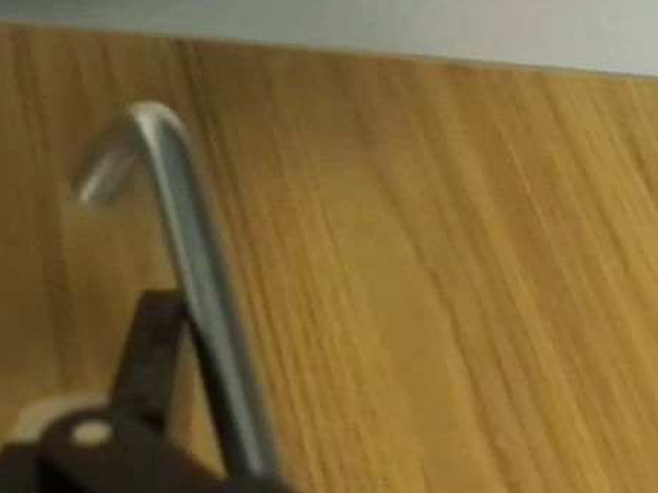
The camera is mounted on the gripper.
[request] does pixel [81, 479] exceed 8 inches in distance from the camera
True or false?
[reply] False.
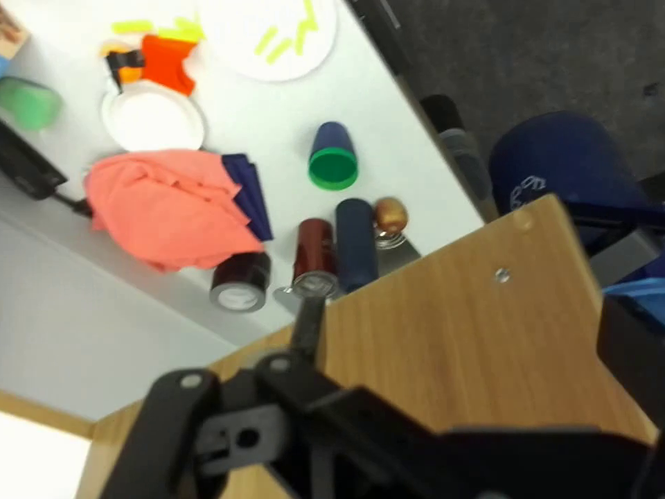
[request] does pixel [478, 143] exceed 100 inches in distance from the camera
True or false?
[reply] False.
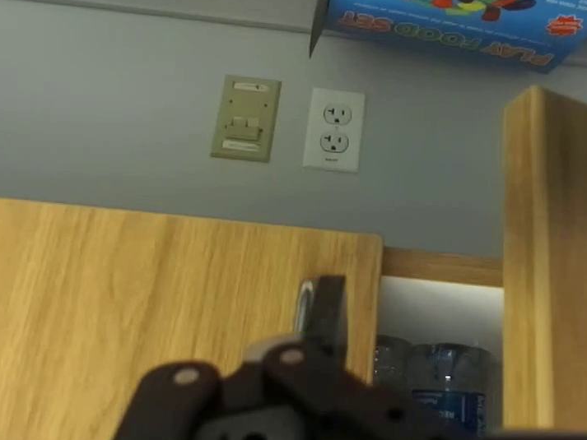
[request] does pixel [291, 292] exceed 8 inches in distance from the camera
True or false?
[reply] True.
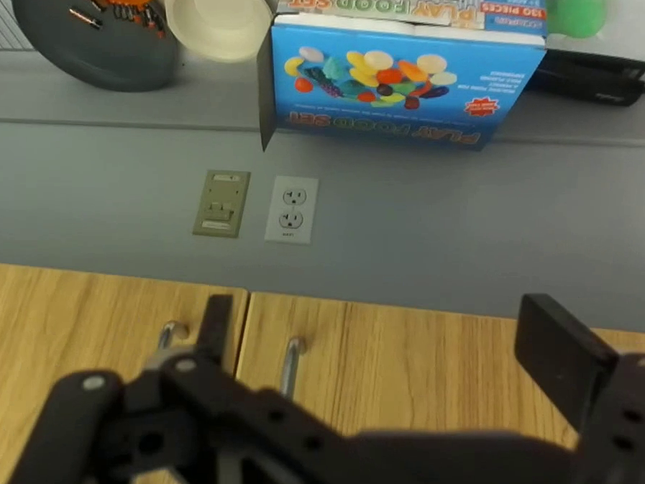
[request] does pixel [305, 349] exceed 28 inches in distance from the camera
True or false?
[reply] False.
